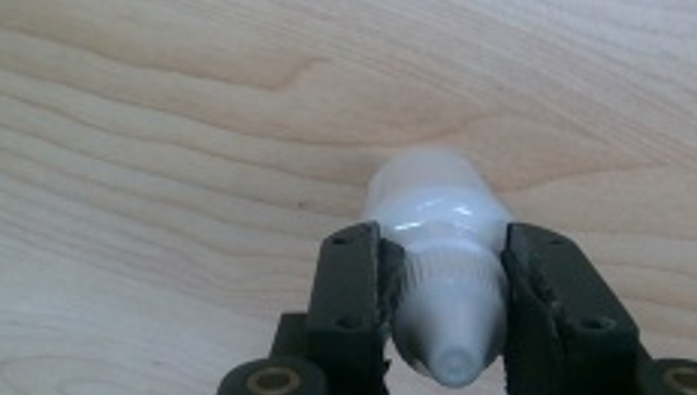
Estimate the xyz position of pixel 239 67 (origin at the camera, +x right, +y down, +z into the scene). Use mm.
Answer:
(-31, -38, 198)

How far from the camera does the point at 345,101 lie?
0.20 metres

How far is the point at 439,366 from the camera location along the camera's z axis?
0.09m

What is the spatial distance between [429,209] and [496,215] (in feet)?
0.04

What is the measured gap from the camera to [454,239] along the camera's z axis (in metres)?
0.11

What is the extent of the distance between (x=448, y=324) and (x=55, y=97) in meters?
0.16

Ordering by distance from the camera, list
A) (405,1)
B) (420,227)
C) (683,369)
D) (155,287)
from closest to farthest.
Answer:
1. (683,369)
2. (420,227)
3. (405,1)
4. (155,287)

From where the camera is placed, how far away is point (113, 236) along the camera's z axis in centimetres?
21.1

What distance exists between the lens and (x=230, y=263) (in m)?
0.21

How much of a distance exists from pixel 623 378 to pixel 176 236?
161 mm

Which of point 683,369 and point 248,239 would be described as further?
point 248,239

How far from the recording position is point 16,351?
22.2 cm

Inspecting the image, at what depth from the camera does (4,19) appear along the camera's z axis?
0.653 ft

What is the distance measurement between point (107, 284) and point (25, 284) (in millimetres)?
26

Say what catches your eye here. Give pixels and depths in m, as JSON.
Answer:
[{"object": "small white bottle", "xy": [432, 206], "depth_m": 0.125}]

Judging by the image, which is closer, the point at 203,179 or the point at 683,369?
the point at 683,369

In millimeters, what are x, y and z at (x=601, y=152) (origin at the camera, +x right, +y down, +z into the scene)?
(77, -14, 197)

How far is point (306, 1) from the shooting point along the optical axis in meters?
0.19
